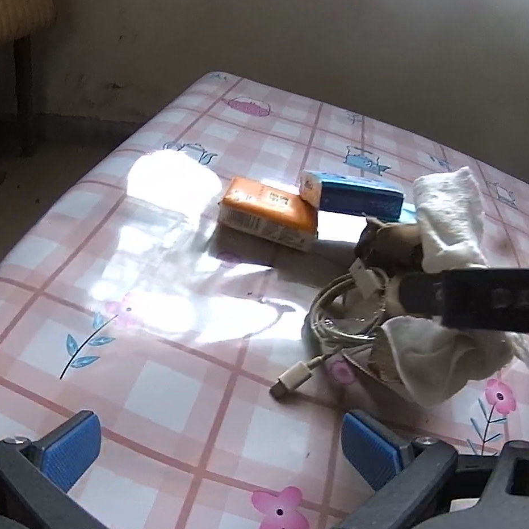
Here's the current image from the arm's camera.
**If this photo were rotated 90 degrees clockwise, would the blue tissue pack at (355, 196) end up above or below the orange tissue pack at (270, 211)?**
below

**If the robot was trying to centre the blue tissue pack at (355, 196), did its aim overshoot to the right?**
no

